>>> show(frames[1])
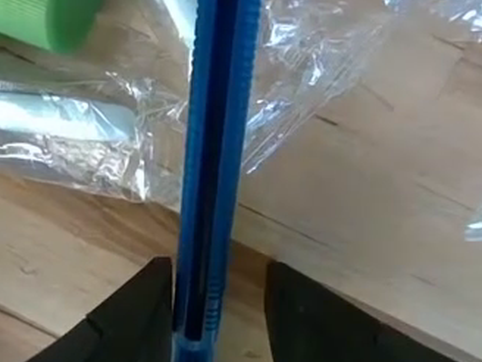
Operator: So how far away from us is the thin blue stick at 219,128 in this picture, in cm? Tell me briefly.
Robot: That's 7.9 cm.
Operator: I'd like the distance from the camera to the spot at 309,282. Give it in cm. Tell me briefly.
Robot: 9.0 cm, roughly.
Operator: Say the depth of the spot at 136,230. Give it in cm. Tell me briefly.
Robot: Somewhere near 9.5 cm.
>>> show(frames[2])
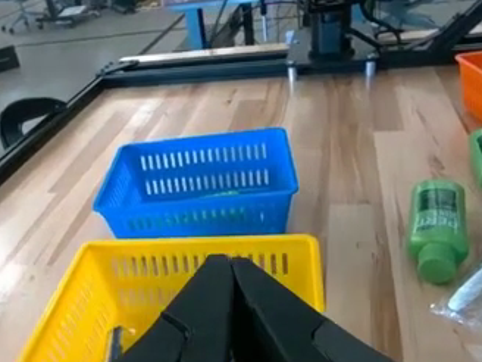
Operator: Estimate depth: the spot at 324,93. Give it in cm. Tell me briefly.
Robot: About 68.0 cm.
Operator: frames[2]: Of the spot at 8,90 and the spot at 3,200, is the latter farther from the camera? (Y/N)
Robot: N
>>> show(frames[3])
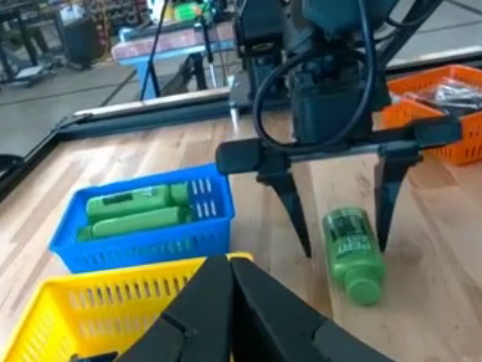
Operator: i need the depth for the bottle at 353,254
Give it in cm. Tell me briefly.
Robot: It's about 36.7 cm away.
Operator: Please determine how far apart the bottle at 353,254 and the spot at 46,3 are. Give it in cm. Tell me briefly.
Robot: I'd say 465.4 cm.
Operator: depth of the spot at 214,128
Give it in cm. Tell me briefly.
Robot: The spot at 214,128 sits about 77.9 cm away.
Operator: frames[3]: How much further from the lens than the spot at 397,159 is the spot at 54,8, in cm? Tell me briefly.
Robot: by 391.3 cm
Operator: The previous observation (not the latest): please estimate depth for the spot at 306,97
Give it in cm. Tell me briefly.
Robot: Depth: 67.2 cm.
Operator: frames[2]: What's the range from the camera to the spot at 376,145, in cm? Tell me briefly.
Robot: That's 52.9 cm.
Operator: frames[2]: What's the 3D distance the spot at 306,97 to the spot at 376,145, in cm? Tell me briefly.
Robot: Straight line: 17.1 cm.
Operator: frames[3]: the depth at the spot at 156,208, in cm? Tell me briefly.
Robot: The camera is 44.2 cm from the spot at 156,208.
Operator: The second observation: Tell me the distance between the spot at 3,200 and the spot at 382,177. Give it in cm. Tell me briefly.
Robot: Best guess: 40.0 cm.
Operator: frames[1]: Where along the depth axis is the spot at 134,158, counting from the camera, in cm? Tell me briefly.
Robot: About 9.0 cm.
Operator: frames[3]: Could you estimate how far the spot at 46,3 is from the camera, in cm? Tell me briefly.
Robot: Approximately 427.6 cm.
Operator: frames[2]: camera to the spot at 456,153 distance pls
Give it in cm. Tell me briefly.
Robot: I'd estimate 49.4 cm.
